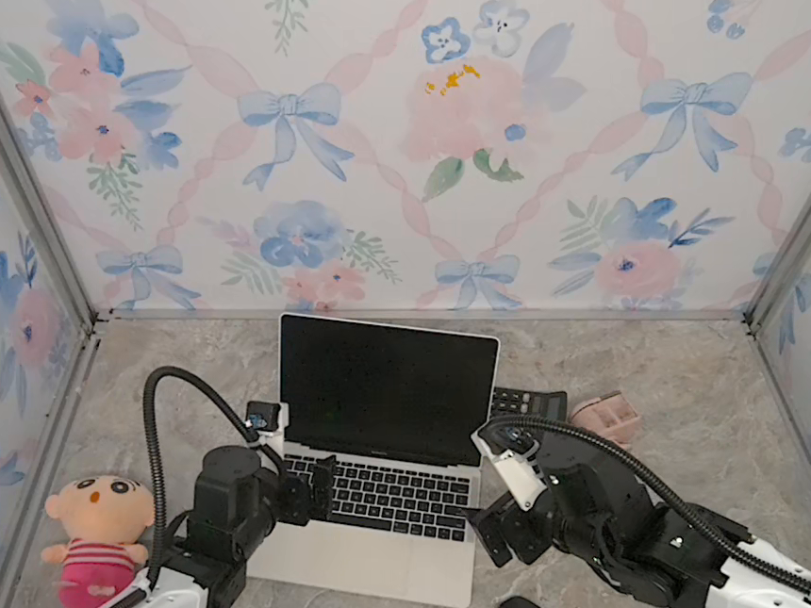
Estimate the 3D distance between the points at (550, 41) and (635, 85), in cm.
13.6
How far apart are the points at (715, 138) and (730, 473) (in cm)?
48.4
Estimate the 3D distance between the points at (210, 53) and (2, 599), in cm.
77.0
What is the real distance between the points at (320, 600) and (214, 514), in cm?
30.2
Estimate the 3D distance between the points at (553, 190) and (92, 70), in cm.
66.9
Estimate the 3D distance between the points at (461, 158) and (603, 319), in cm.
39.5
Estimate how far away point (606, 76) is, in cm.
93.9
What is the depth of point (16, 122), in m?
0.976
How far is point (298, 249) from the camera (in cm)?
115.9
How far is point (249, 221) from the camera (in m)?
1.118
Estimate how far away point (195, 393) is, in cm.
71.6
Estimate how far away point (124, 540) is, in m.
0.903
